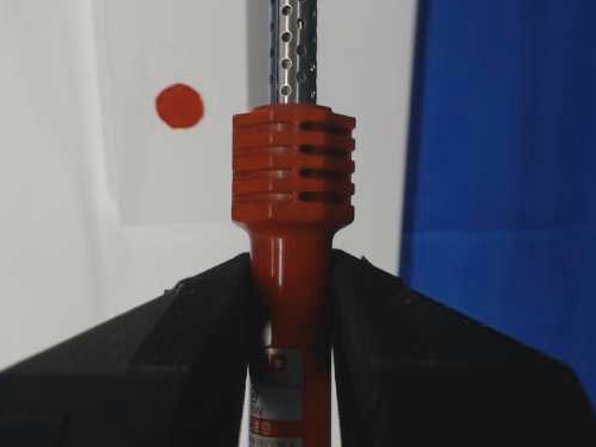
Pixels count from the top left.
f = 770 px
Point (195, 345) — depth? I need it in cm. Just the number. 9.1
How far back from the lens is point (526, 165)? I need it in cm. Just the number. 37.3
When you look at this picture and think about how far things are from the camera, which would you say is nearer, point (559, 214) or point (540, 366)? point (540, 366)
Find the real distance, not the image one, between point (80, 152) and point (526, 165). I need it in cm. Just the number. 20.8
